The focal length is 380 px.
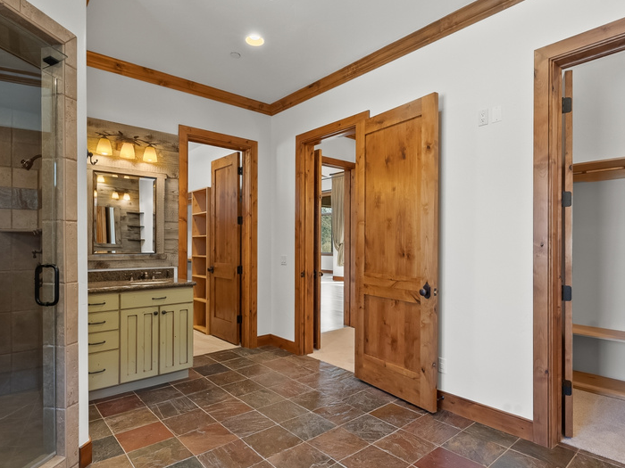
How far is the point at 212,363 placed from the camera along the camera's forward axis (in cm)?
387

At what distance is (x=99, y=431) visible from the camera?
2.45 metres

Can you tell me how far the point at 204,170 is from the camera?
580cm

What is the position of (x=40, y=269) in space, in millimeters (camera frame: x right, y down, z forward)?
(-1426, 190, 1987)

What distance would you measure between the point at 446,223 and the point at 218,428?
7.09 ft

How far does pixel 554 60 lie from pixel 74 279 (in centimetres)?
302

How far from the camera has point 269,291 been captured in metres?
4.53

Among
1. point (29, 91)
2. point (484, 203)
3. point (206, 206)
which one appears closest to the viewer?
point (29, 91)

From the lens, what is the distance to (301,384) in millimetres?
3238

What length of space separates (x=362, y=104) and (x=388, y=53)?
48 cm

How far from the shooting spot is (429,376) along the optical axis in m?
2.68

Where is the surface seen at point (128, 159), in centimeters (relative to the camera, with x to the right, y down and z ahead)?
(-175, -71, 362)

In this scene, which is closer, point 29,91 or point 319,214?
point 29,91

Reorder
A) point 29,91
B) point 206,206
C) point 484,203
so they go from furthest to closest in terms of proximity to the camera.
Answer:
point 206,206 > point 484,203 > point 29,91

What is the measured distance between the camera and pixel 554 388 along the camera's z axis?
7.29ft

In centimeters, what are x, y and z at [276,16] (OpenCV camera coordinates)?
(-26, -159, 281)

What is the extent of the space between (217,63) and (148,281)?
7.03 ft

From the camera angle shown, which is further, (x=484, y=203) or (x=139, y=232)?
(x=139, y=232)

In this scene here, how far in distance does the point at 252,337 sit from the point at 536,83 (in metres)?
3.61

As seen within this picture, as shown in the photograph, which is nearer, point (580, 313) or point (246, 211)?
point (580, 313)

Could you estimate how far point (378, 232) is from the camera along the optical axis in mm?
3182

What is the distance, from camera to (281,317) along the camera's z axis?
4.40 m

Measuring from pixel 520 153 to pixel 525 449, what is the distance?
1.81 m
